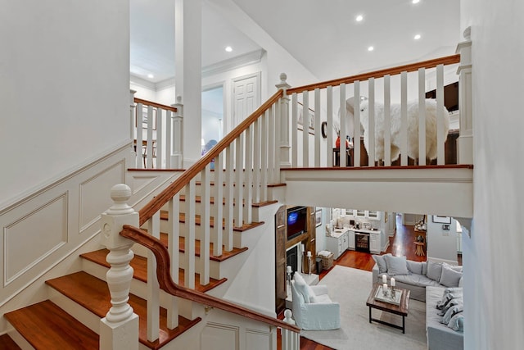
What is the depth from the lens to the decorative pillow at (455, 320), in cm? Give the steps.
Opposite edges: (461, 312), (461, 332)
Real span parallel to the image plane ~ 28.3 cm
Span in the image = 332 - 312 = 20 px
Focal length ~ 250 px
Depth = focal length * real span / span in the image = 250 * 28.3 / 20 = 353.8 cm
